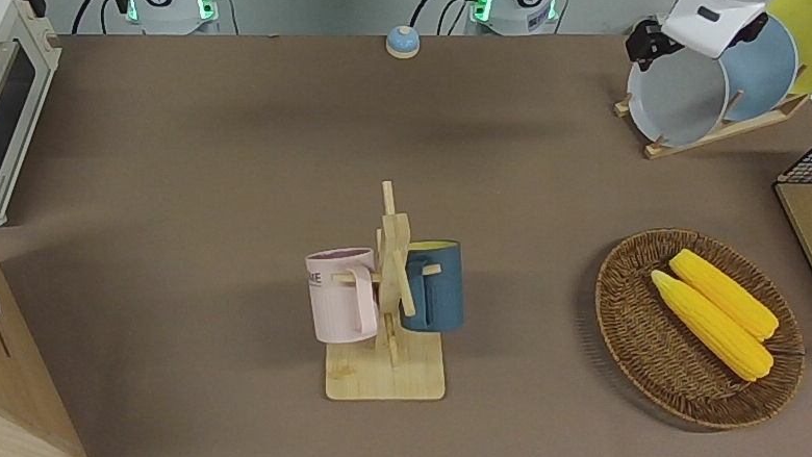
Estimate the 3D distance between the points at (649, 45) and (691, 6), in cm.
11.2
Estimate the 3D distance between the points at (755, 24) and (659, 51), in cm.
10.7
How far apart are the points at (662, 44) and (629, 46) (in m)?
0.039
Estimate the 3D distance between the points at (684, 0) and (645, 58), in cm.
15.5
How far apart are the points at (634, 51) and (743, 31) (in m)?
0.133
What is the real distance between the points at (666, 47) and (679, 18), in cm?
13.1
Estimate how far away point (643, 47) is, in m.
0.782
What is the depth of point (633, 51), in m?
0.813
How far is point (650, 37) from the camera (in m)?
0.766
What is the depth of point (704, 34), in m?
0.659
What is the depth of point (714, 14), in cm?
65.7
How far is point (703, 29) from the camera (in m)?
0.660
